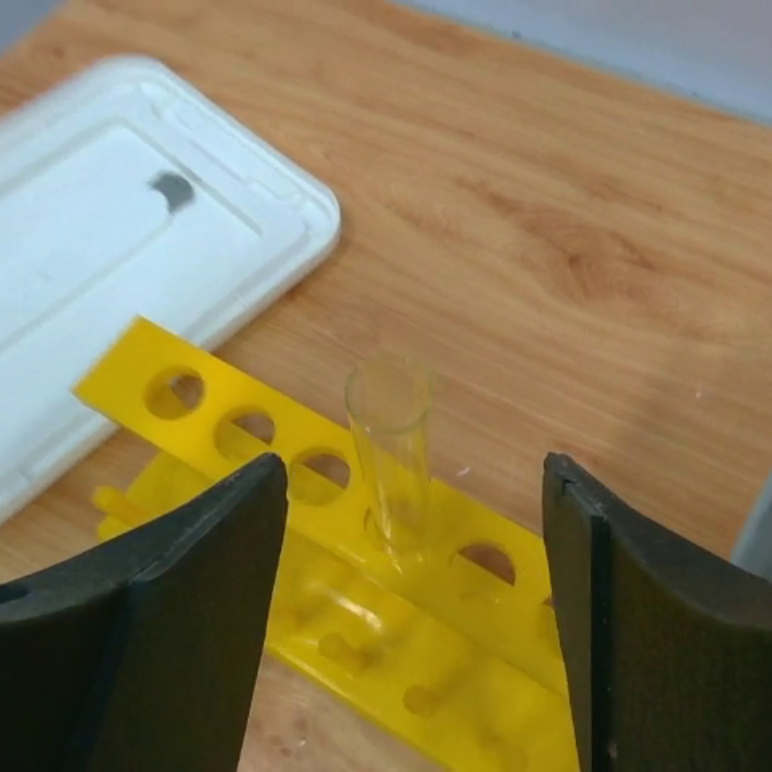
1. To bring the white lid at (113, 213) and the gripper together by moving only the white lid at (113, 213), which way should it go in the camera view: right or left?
right
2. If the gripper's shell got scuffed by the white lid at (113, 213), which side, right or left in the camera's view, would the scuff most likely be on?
left
